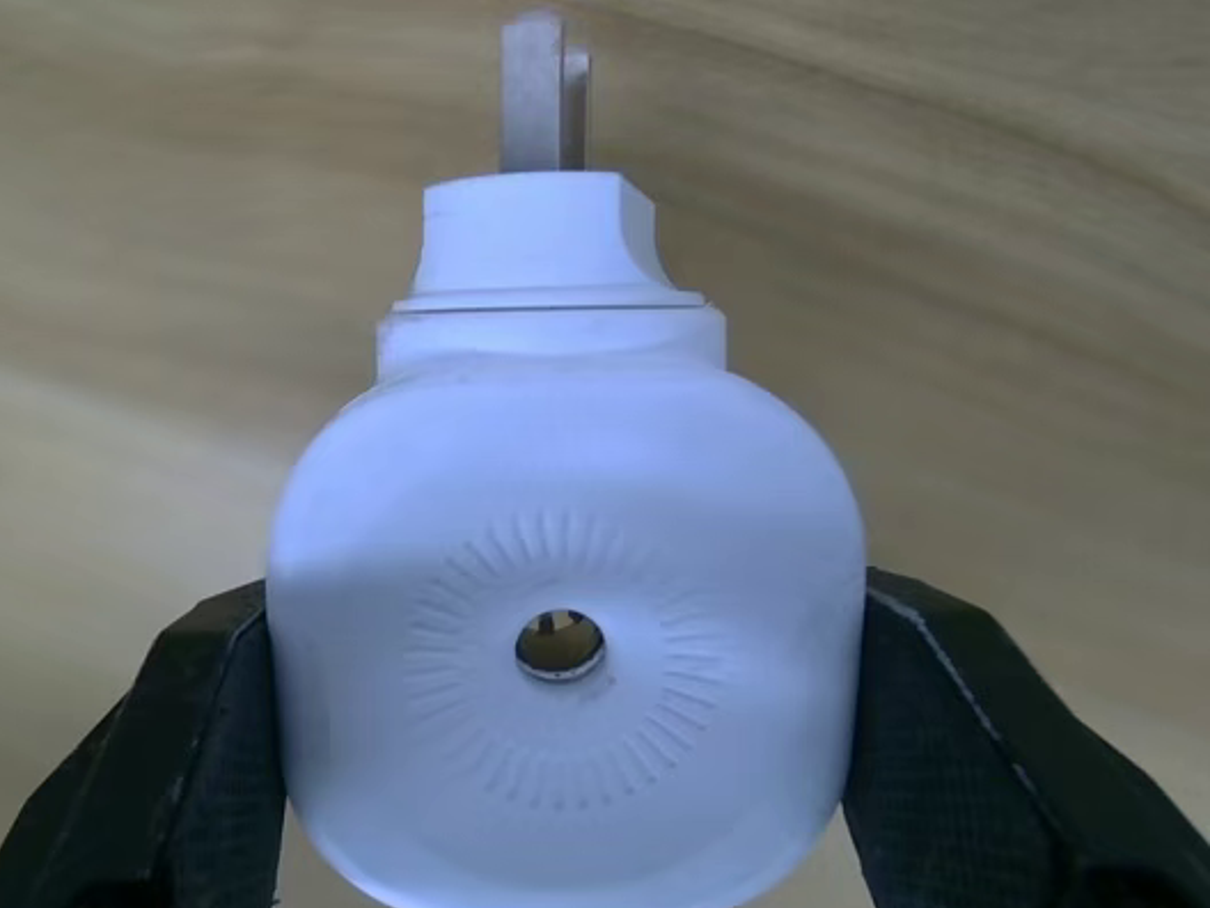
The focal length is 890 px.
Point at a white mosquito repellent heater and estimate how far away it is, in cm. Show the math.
Pixel: (564, 565)
Edge pixels: (305, 451), (854, 503)
Apparent size = sqrt((854 - 305)^2 + (503 - 451)^2) = 551 px
Actual size: about 5.1 cm
Depth = focal length * actual size / apparent size = 890 * 5.1 / 551 = 8.2 cm
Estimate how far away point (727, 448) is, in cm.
7.9
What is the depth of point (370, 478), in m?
0.081
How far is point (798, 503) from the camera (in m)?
0.079
